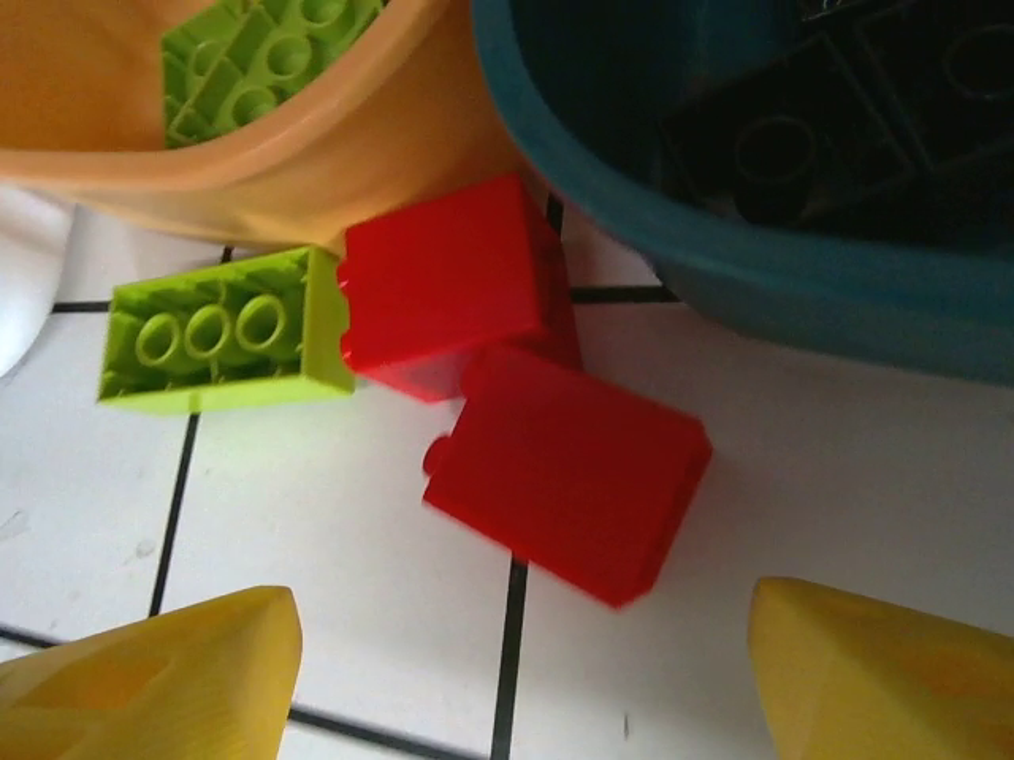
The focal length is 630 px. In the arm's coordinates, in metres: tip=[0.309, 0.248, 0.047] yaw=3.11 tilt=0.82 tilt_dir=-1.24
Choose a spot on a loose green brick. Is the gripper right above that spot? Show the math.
Loose green brick: at (222, 333)
Going straight down, the gripper lands at: (583, 605)
Gap right in the image ≈ -0.078 m
Gap up in the image ≈ 0.062 m
Image right, in the arm's axes = (cos(yaw), sin(yaw)) = (cos(3.11), sin(3.11)) = (-1.000, 0.032)
Image up, in the arm's axes = (-sin(yaw), cos(yaw)) = (-0.032, -1.000)
Move = gap right × image right + gap up × image up = -0.078 × (-1.000, 0.032) + 0.062 × (-0.032, -1.000) = (0.076, -0.064) m
New position = tip + move = (0.309, 0.248) + (0.076, -0.064) = (0.385, 0.184) m
Length of the move = √(0.076² + (-0.064)²) = 0.099 m
Lined up (within 0.02 m)? 0.099 ≥ 0.02, so no
